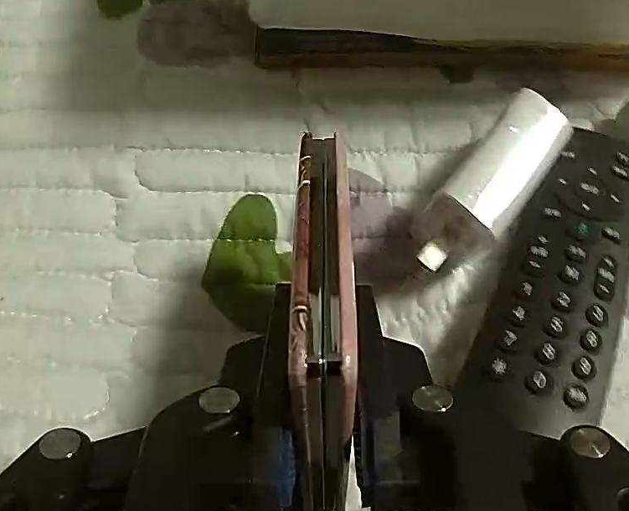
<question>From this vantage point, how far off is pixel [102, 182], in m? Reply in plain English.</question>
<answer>Maybe 0.145 m.</answer>
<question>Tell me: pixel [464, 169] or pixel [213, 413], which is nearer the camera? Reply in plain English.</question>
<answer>Closer: pixel [213, 413]</answer>
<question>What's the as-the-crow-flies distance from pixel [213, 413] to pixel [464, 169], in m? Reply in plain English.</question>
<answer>Best guess: 0.099 m.</answer>
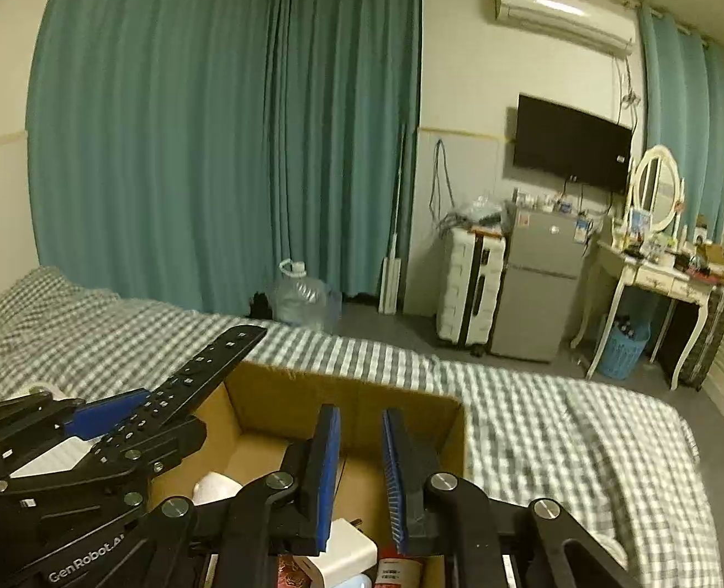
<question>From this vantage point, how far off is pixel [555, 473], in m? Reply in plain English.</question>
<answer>Maybe 0.267 m.</answer>
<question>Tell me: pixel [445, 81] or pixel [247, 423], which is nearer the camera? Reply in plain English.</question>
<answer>Closer: pixel [247, 423]</answer>
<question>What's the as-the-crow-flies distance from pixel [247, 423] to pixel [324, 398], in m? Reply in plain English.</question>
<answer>Best guess: 0.100 m.</answer>
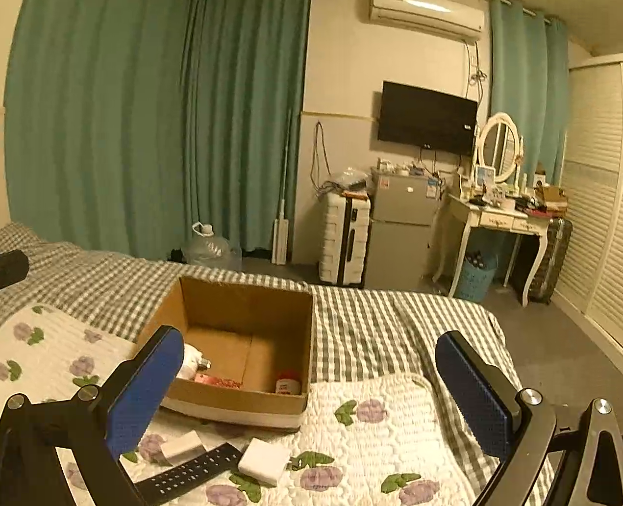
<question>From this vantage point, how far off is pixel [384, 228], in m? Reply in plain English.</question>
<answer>Maybe 1.818 m.</answer>
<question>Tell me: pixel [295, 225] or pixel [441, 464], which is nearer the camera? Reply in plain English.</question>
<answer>Closer: pixel [441, 464]</answer>
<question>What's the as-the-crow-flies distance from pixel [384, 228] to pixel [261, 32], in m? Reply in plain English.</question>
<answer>Best guess: 1.665 m.</answer>
